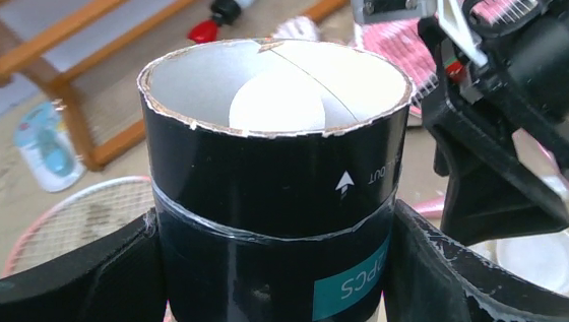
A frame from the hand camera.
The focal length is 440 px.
> From the camera's point of view, is the spot at pixel <252, 94> more than 5.4 centimetres away?
yes
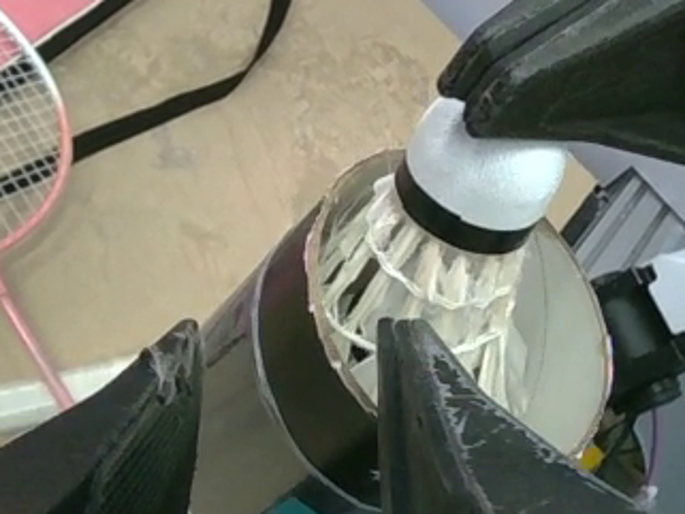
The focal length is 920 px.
> From the camera's point of view, is the spot at pixel <504, 476> more than 20 centimetres away?
no
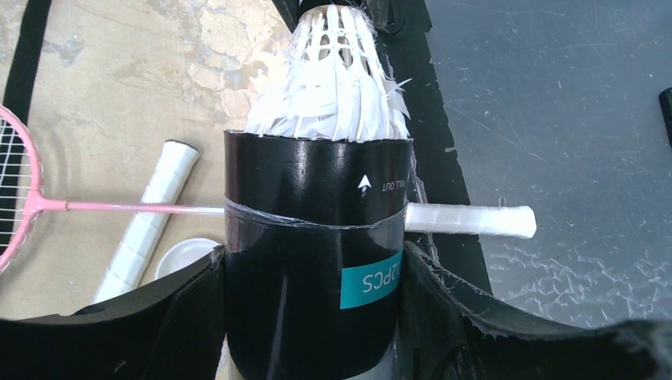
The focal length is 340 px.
> From the camera's point of view, is the spot at pixel <96, 37> more than 20 centimetres away?
yes
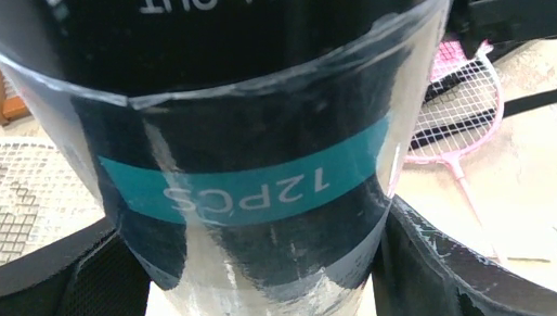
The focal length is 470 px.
> From the camera's point of view, is the spot at pixel <526, 123> more than 100 centimetres away?
no
